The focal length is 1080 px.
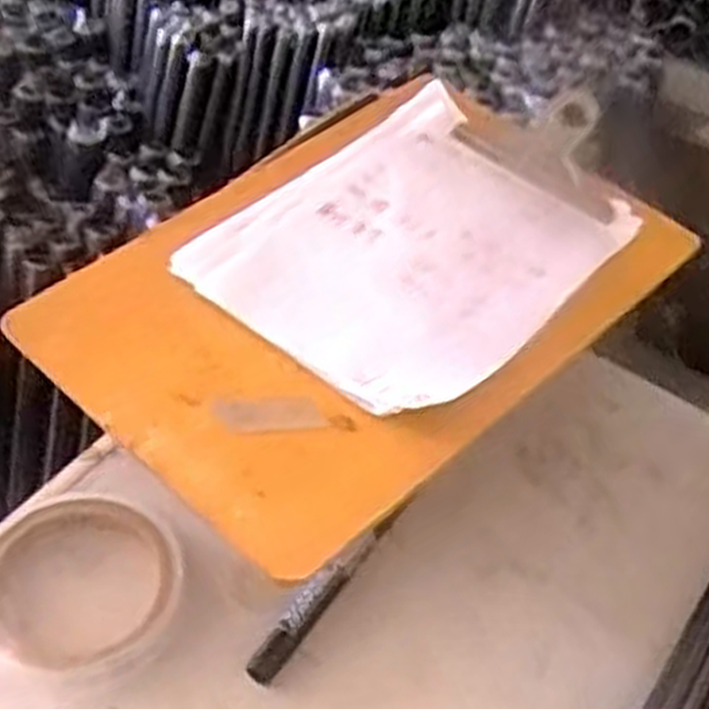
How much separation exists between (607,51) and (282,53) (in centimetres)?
23.4

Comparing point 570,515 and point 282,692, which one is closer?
point 282,692

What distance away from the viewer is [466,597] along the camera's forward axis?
532mm

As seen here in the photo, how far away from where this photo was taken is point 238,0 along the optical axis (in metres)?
0.85

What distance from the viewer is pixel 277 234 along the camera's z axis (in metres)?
0.53

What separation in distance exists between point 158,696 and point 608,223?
0.32 meters

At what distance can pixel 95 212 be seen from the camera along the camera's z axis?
820mm

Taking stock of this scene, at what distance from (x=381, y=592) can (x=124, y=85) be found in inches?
20.31

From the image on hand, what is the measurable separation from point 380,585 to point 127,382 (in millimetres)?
164

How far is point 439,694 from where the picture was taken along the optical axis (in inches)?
19.57

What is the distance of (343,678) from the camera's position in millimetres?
498

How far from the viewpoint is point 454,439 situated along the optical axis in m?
0.45

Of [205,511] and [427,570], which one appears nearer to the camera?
[205,511]

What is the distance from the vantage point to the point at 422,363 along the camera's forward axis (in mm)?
473

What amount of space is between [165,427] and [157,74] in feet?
1.57

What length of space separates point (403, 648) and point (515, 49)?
0.47 meters

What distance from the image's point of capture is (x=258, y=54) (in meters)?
0.81

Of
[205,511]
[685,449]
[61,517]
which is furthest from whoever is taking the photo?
[685,449]

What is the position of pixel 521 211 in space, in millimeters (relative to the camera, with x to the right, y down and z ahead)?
(85, -73, 550)

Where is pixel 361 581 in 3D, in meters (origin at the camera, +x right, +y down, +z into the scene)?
(0.003, 0.112, 0.529)

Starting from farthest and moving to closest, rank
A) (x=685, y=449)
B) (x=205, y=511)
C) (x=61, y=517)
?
(x=685, y=449) > (x=61, y=517) > (x=205, y=511)

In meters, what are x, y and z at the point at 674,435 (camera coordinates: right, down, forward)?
(0.179, 0.045, 0.601)

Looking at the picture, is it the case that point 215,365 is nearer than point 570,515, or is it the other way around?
point 215,365
